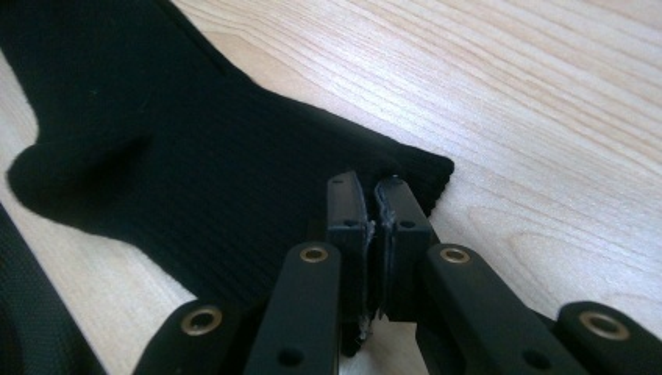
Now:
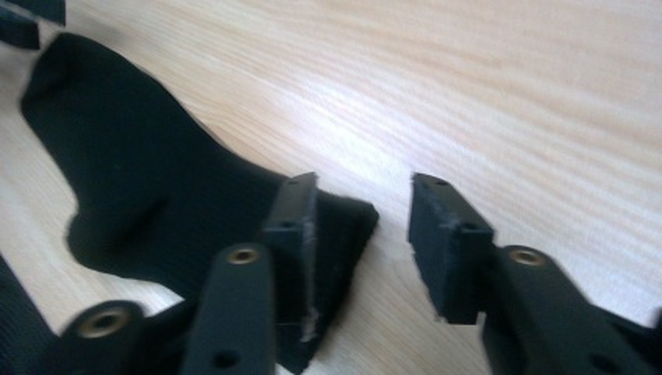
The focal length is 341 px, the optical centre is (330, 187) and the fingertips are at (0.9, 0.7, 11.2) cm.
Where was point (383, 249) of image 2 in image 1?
[456, 189]
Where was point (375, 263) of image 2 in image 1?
[444, 208]
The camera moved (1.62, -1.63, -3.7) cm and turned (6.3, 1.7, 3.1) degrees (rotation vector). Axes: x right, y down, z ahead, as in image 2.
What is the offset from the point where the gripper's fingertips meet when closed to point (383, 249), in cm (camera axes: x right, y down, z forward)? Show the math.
Match in image 1: (456, 189)
Lens distortion: small
Corrected for the turn = (456, 189) rotated by (-6.3, -1.7, -3.1) degrees = (446, 220)
Parallax in x = 446 - 383 = 63 px
Pixels from centre = 446 - 330 = 116 px
Depth = (focal length * move right - pixels from centre * move ahead) / parallax = (341 * 1.62 - 116 * (-3.7)) / 63 = (552.42 - (-429.2)) / 63 = 981.62 / 63 = 15.6 cm
Right of the camera = (x - centre x) * depth / focal length = (383 - 330) * 15.6 / 341 = 2.4 cm
Down from the camera = (y - centre y) * depth / focal length = (249 - 187) * 15.6 / 341 = 2.8 cm
Offset = (right, down, depth) - fingertips = (2.4, 2.8, 15.6) - (0.9, 0.7, 11.2) = (1.5, 2.1, 4.4) cm
Would the fingertips close on that exact spot? no
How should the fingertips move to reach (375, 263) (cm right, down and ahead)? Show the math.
Match in image 1: (444, 208)
Lens distortion: small
Corrected for the turn = (444, 208) rotated by (-6.3, -1.7, -3.1) degrees = (436, 240)
Parallax in x = 436 - 375 = 61 px
Pixels from centre = 436 - 330 = 106 px
Depth = (focal length * move right - pixels from centre * move ahead) / parallax = (341 * 1.62 - 106 * (-3.7)) / 61 = (552.42 - (-392.2)) / 61 = 944.62 / 61 = 15.5 cm
Right of the camera = (x - centre x) * depth / focal length = (375 - 330) * 15.5 / 341 = 2.0 cm
Down from the camera = (y - centre y) * depth / focal length = (263 - 187) * 15.5 / 341 = 3.5 cm
Offset = (right, down, depth) - fingertips = (2.0, 3.5, 15.5) - (0.9, 0.7, 11.2) = (1.1, 2.8, 4.3) cm
Would the fingertips close on that exact spot? no
